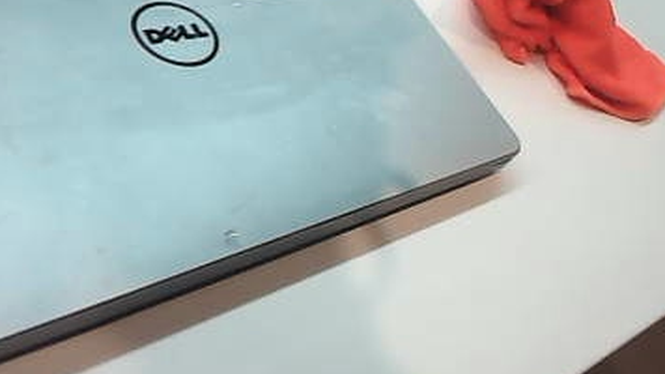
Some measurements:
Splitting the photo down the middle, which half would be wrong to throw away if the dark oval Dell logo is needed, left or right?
left
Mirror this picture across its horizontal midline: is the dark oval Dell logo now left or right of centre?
left
